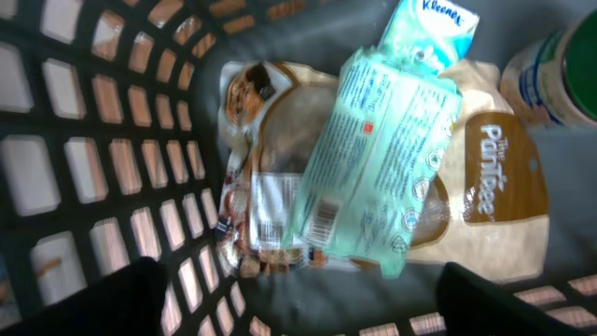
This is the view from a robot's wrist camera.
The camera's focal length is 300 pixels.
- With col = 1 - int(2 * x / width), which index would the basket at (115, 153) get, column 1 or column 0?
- Column 1.
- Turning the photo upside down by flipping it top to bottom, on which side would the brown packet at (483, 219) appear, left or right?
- Right.
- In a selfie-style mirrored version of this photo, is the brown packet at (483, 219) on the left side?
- Yes.
